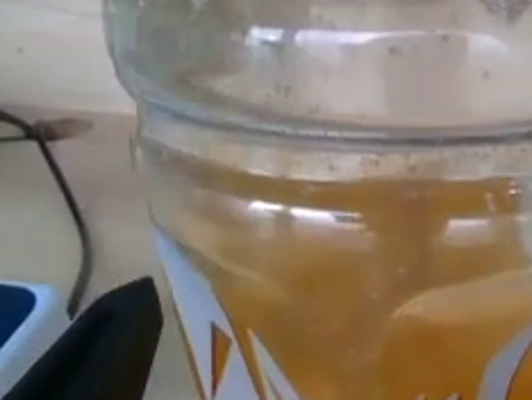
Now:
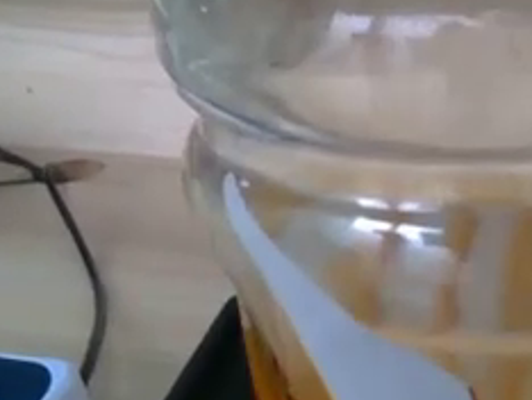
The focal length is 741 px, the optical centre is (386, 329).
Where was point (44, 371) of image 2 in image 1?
[30, 294]
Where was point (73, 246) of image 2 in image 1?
[62, 199]
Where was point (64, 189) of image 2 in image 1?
[54, 147]
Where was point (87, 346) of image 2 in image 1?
[74, 290]
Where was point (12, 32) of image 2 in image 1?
out of view
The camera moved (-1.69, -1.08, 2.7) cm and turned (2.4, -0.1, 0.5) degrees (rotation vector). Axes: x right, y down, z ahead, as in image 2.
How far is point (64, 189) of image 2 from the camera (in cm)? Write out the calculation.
In image 1: (54, 147)
Lens distortion: small
Without the rotation = (54, 147) rotated by (-2.4, 0.1, -0.5) degrees = (57, 183)
Disparity in x = 57 − 64 = -7 px, too small to triangulate
Estimated depth ≈ 50.2 cm
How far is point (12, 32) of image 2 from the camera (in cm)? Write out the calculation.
In image 1: out of view, so can't triangulate
Estimated depth ≈ 53.2 cm
